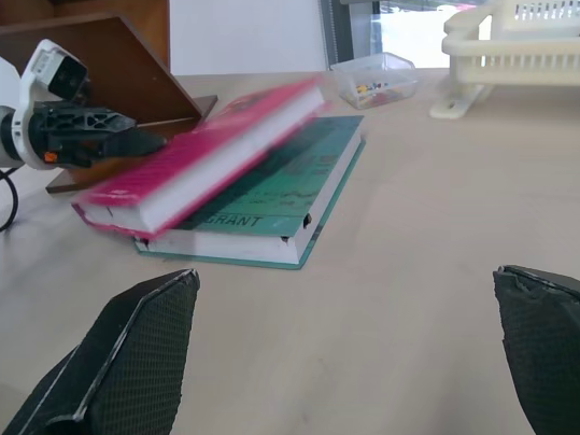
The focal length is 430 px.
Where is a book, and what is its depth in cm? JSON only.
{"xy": [151, 197], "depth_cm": 31.7}
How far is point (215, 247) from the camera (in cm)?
35.6
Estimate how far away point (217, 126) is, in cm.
41.0
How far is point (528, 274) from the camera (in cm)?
8.8
